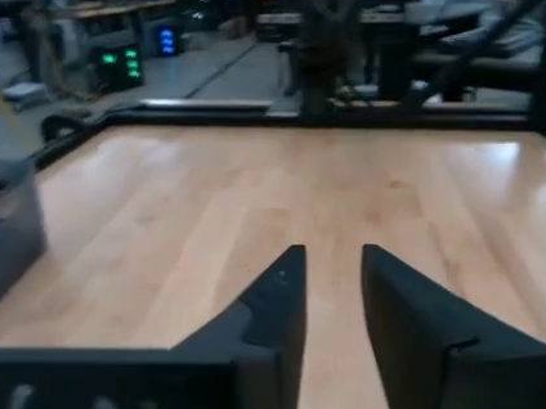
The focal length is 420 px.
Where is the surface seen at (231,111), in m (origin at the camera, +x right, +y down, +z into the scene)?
(-0.076, -0.170, 0.761)

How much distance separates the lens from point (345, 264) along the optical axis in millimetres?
363

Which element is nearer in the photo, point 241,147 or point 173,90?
point 241,147

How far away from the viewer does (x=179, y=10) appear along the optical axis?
5561 millimetres

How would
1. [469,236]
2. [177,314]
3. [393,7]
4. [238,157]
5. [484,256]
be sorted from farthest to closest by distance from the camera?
[238,157], [393,7], [469,236], [484,256], [177,314]

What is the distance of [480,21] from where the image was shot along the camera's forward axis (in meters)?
1.154

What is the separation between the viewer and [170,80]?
15.518 feet

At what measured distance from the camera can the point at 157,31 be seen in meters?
5.534

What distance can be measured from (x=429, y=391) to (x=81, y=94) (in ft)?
15.042

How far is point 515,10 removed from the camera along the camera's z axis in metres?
0.595

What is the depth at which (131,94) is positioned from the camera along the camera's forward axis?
4.314 metres

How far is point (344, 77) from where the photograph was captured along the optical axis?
0.675 metres

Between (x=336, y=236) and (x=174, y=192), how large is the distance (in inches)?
8.19

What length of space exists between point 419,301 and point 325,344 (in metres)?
0.226

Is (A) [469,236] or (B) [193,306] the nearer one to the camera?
(B) [193,306]

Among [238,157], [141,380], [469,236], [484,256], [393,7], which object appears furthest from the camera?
[238,157]

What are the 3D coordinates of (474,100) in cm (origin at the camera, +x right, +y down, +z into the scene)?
(41.4, -21.3, 83.0)

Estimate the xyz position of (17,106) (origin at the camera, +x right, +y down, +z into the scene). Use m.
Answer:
(-2.318, -0.897, 3.863)

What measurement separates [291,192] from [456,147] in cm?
28.4

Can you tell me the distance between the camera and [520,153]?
57.0 cm

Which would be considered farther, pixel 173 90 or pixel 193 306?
pixel 173 90

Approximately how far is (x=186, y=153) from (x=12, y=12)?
391.5 cm

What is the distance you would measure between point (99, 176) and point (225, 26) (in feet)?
19.444
